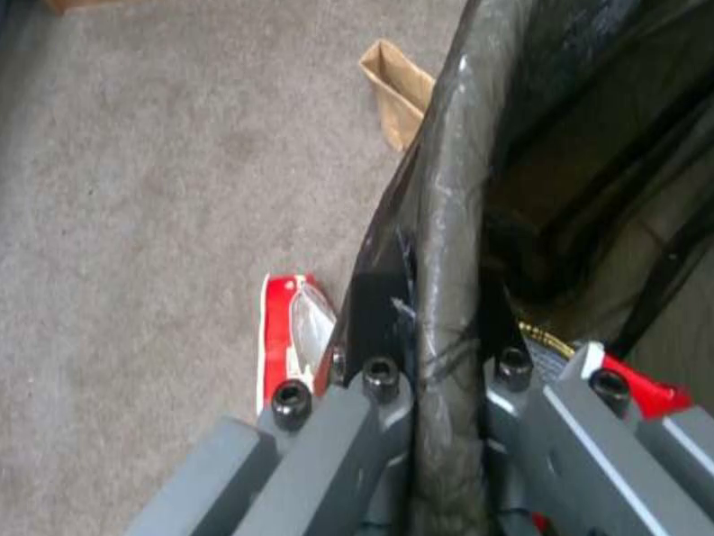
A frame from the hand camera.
Which lies at the greater depth: the dark bag liner located at [611, 116] or the spot at pixel [174, 332]? Answer in a sentence.
=> The spot at pixel [174, 332] is the more distant one.
Could you estimate how far the spot at pixel [279, 113] is from the camera? A rough figure will do. Tell me briefly.
=> About 630 mm.
Camera distance of the spot at pixel [122, 35]? A rough figure will do. Answer in a sentence.
=> I'd say 741 mm.
Of the spot at pixel [29, 156] and the spot at pixel [51, 514], which has the smaller depth? Tell me briefly.
=> The spot at pixel [51, 514], I think.
How far is the spot at pixel [122, 35] away from the dark bag liner located at [611, 116]? A rough figure will do. Tell me briefly.
=> Around 787 mm, point to point.
What distance separates the spot at pixel [334, 12] from the camera? A rough figure will do. Tell me briefly.
=> Estimated at 688 mm.
What's the range from the camera to the spot at pixel [49, 99]? A rough figure will do. Tell me briefly.
=> Looks like 711 mm.
